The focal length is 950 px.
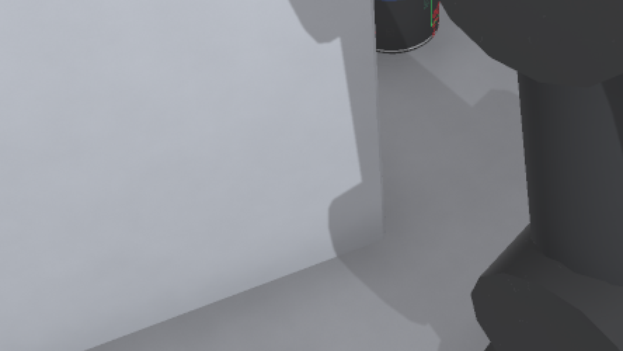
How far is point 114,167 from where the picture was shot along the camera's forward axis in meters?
0.457

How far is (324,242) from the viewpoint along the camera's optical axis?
56.8cm

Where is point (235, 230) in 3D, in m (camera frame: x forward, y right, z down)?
(0.528, -0.042, 0.031)

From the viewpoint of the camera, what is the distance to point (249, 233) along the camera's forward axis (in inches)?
21.05

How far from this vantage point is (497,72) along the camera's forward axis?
668 millimetres

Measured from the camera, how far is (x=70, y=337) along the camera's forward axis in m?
0.544

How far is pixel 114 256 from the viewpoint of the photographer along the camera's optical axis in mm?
505

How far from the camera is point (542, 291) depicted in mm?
357

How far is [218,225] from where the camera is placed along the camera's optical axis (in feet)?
1.702

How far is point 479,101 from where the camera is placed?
0.653 metres
